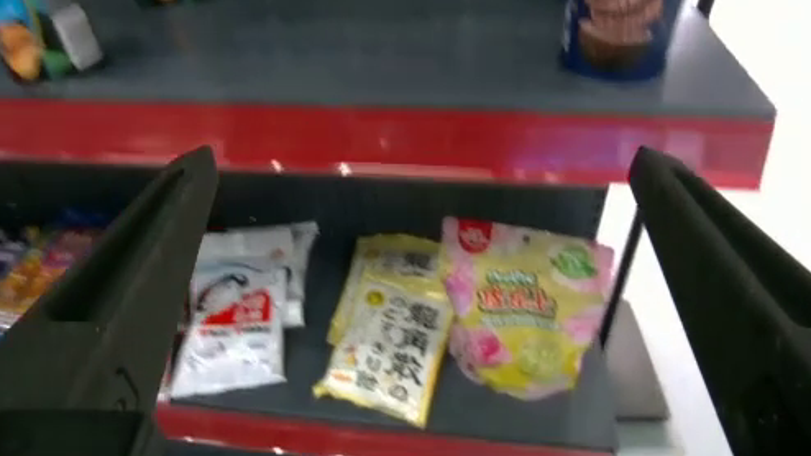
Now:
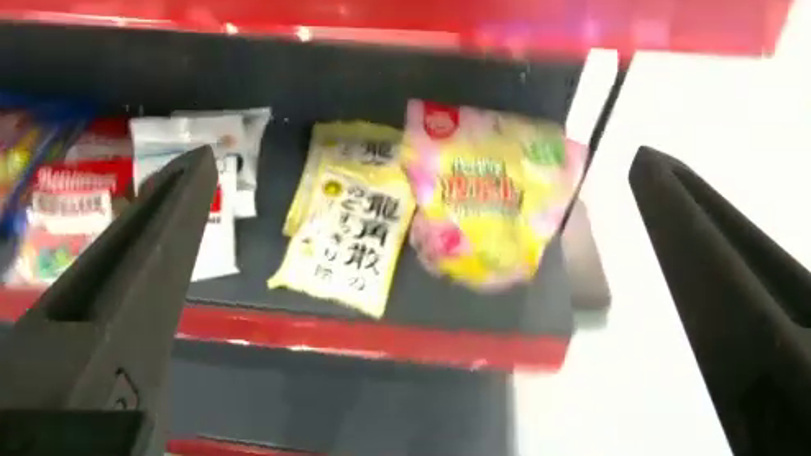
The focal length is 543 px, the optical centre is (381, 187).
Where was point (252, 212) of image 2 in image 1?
[299, 322]
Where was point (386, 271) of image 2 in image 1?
[428, 380]
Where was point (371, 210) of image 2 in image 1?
[412, 320]
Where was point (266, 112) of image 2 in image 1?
[313, 227]
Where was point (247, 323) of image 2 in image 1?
[291, 433]
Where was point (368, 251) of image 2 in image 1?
[410, 360]
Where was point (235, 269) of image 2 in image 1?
[282, 378]
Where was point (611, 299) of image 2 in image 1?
[669, 417]
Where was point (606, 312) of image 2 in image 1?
[663, 429]
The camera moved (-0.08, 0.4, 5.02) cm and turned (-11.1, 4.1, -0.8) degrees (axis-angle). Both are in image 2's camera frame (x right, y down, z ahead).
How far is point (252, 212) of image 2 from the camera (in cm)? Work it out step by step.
In image 1: (299, 322)
Lens distortion: small
Without the rotation = (299, 322) rotated by (11.1, -4.1, 0.8) degrees = (260, 214)
Disparity in x = 260 - 252 = 8 px, too small to triangulate
Estimated depth ≈ 65.7 cm
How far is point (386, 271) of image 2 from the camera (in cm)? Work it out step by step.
In image 1: (428, 380)
Lens distortion: small
Without the rotation = (428, 380) rotated by (11.1, -4.1, 0.8) degrees = (386, 268)
Disparity in y = 268 - 271 = -3 px, too small to triangulate
Estimated depth ≈ 60.9 cm
